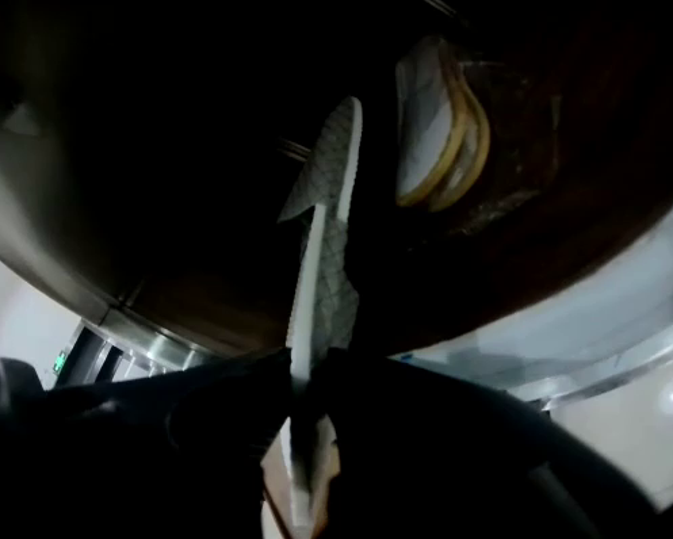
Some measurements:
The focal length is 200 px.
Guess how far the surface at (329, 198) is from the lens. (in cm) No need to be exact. Roughly 11 centimetres from the viewpoint.
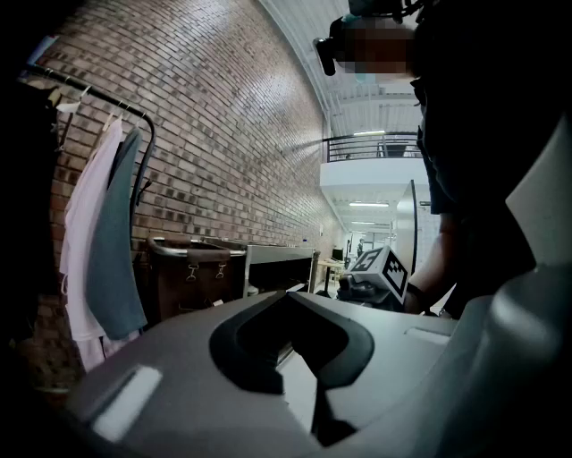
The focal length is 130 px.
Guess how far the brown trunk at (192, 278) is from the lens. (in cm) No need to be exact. Roughly 36 centimetres from the viewpoint.
